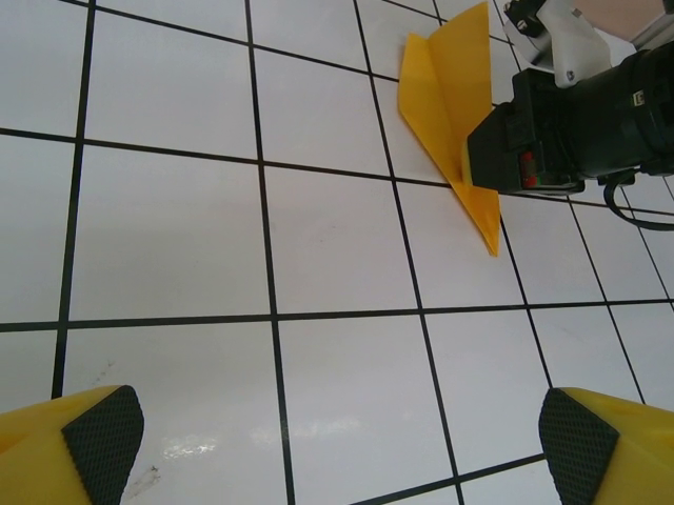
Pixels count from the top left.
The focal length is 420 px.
Could you estimate how much farther the point at 629,276 is from the camera than the point at 458,319 in inches?
~4.2 inches.

I need to know: is the point at 57,376 nearer the camera than the point at 472,462 is?
Yes.

What depth would a depth sensor at the camera report for the point at 600,228 in inches?
~15.7 inches.

